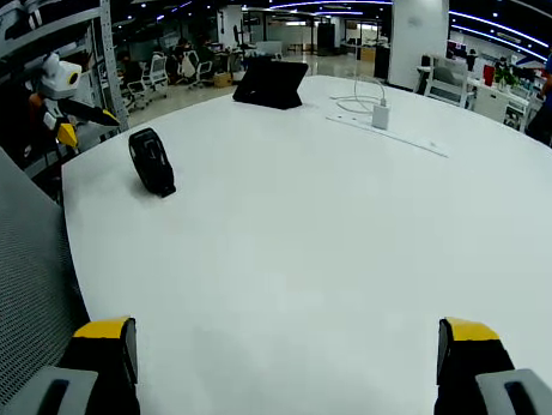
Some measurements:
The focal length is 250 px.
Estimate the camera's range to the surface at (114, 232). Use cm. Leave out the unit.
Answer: 29.2
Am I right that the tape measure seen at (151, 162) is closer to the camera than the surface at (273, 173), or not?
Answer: yes
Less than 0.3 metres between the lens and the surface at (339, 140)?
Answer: no
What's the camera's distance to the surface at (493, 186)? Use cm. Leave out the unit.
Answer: 33.8
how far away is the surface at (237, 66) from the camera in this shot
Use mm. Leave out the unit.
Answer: 4551
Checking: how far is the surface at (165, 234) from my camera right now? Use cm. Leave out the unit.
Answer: 28.6
